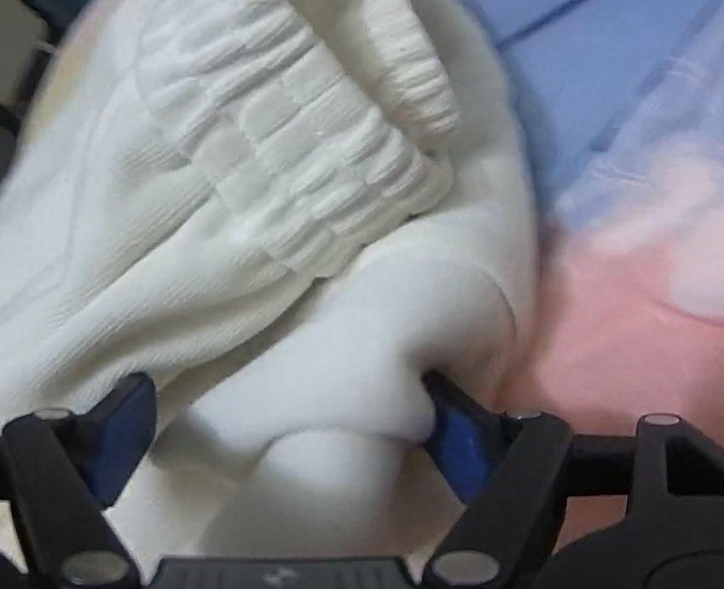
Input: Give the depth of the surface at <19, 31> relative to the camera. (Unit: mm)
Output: about 1277 millimeters
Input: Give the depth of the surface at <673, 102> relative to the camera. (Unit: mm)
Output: about 177 millimeters
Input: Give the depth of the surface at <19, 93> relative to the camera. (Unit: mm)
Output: about 1257 millimeters
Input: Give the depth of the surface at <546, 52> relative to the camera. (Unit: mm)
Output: about 221 millimeters
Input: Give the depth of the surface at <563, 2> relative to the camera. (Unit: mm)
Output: about 225 millimeters
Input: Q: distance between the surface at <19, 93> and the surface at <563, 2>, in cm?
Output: about 138.5 centimeters
